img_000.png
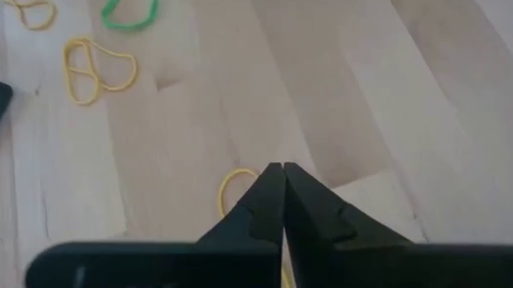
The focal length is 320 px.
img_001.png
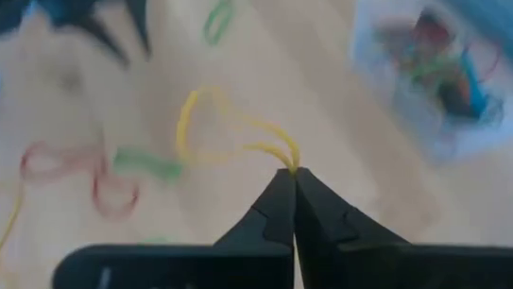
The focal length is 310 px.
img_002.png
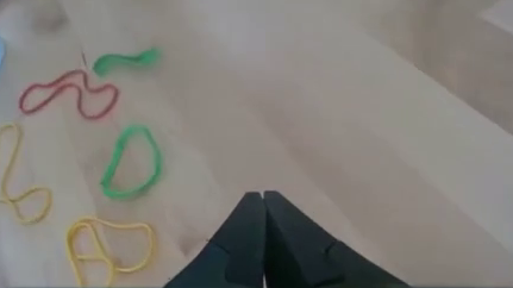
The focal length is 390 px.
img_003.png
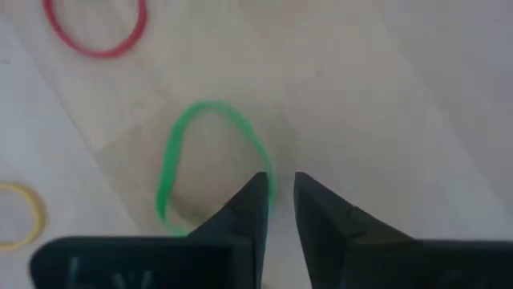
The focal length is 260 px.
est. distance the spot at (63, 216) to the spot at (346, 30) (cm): 15.5
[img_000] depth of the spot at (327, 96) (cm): 22.1
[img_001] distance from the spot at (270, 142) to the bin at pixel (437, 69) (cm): 20.6
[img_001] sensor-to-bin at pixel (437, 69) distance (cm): 34.1
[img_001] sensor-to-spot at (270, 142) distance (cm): 33.4
